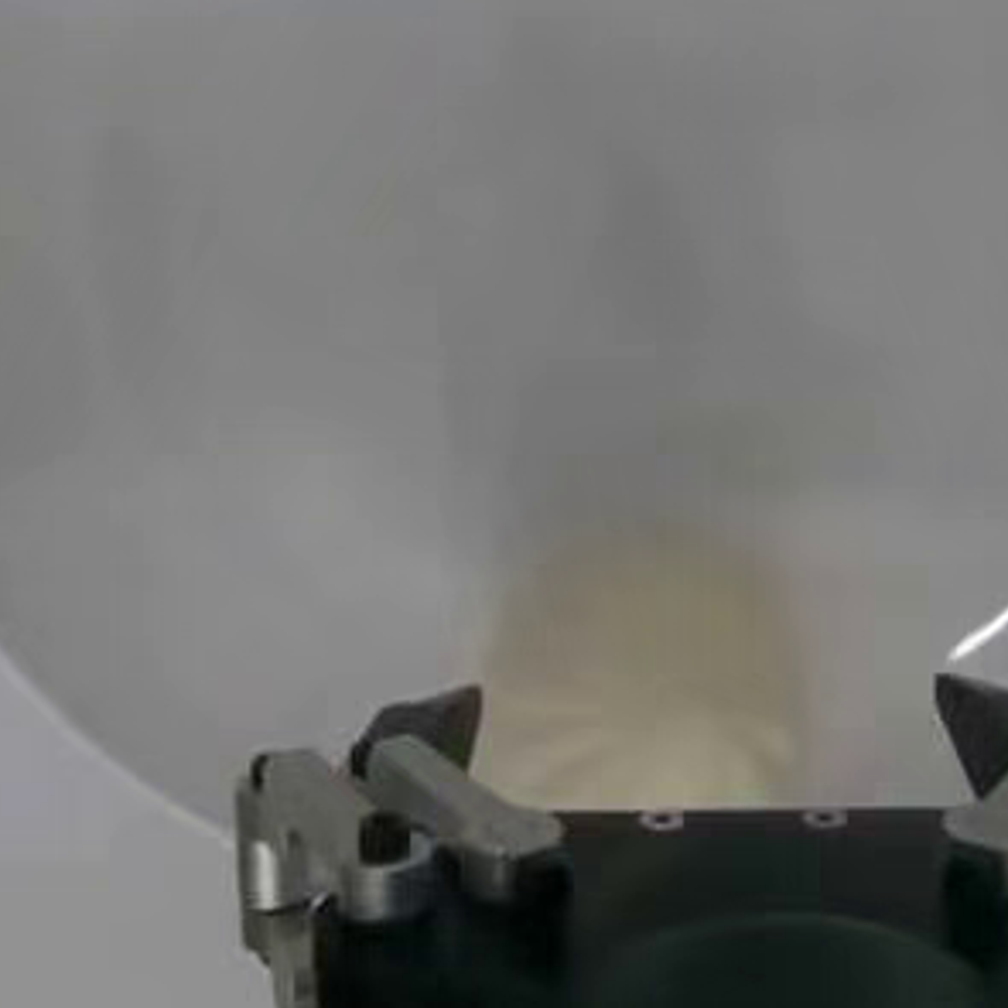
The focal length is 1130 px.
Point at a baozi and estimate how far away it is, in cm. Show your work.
Location: (657, 671)
Edges: (483, 673), (801, 673)
Span in the image = 801 - 483 = 318 px
Real span ≈ 8.5 cm
Depth = focal length × real span / span in the image = 1130 × 8.5 / 318 = 30.2 cm
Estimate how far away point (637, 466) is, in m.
0.281
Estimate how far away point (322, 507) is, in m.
0.258
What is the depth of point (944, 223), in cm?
29.5
